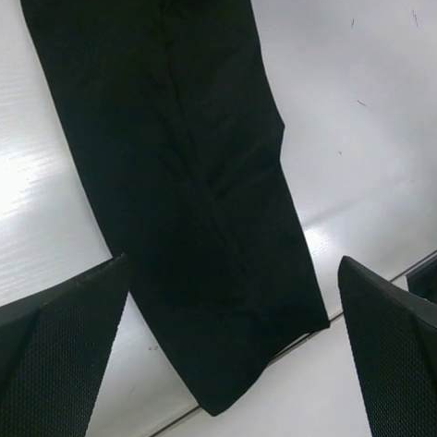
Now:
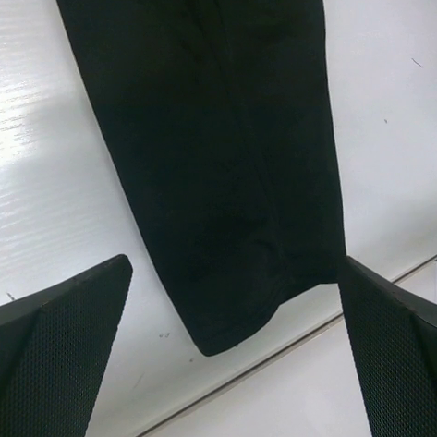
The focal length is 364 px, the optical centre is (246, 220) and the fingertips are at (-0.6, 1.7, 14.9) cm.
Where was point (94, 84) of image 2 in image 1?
[76, 137]
